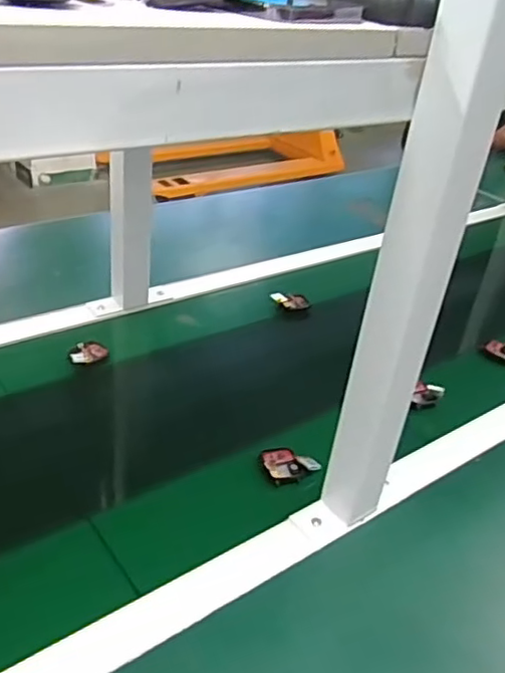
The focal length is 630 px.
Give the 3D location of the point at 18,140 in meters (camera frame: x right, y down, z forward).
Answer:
(-0.104, -0.087, 0.276)

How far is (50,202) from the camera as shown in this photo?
244.8 cm

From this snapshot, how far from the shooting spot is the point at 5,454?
1265 mm

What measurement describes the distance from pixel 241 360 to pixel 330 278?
17.2 cm

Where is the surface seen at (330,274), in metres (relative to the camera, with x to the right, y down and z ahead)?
(0.108, -0.087, 0.882)

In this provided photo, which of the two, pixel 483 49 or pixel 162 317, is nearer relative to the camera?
pixel 483 49

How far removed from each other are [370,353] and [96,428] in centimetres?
92.5

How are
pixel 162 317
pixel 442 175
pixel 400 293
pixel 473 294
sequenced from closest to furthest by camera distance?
pixel 442 175
pixel 400 293
pixel 162 317
pixel 473 294

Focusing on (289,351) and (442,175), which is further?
(289,351)

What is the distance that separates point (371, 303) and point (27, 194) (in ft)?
7.80

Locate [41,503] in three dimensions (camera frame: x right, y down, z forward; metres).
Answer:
(-0.440, 0.347, 1.298)

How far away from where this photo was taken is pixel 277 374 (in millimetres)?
917

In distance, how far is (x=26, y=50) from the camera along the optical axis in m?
0.26

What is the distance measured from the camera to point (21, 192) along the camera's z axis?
256.3cm

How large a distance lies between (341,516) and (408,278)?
243 mm

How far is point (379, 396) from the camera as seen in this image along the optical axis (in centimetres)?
50.9

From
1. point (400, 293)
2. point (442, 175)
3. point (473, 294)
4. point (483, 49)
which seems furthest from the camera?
point (473, 294)

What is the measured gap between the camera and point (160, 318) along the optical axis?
885mm

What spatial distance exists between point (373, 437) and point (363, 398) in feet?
0.12

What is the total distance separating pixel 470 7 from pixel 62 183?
249.4 cm

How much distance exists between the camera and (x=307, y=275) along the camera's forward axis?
897 millimetres

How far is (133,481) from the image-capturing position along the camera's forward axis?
970mm

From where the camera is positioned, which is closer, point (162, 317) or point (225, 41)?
point (225, 41)
